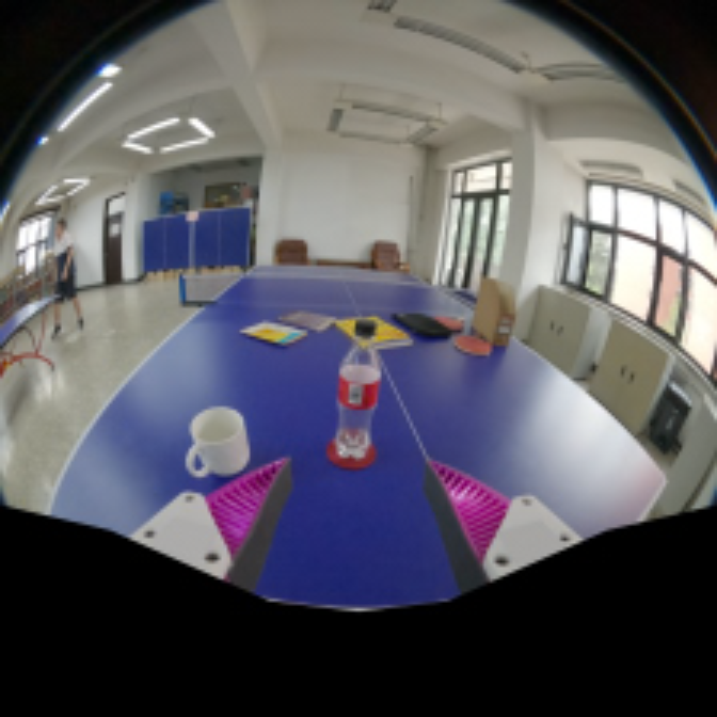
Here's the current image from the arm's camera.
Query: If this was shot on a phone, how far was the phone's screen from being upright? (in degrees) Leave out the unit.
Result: 26
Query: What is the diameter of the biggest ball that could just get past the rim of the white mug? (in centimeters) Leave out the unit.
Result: 8.4
